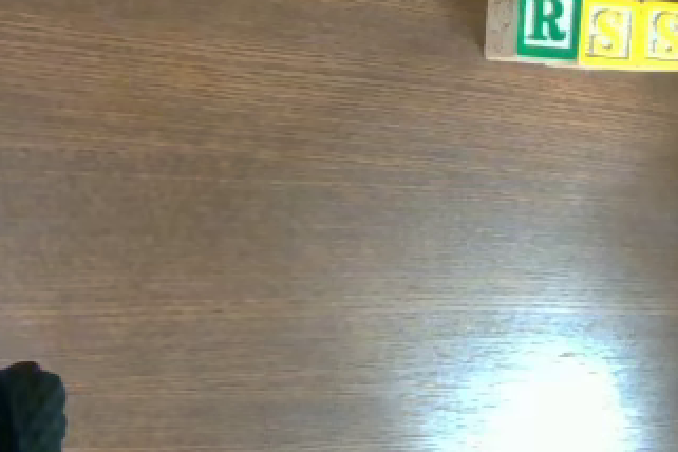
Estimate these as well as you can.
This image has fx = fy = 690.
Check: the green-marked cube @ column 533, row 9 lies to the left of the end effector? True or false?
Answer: false
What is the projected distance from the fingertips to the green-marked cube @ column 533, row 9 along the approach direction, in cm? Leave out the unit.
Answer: 21.5
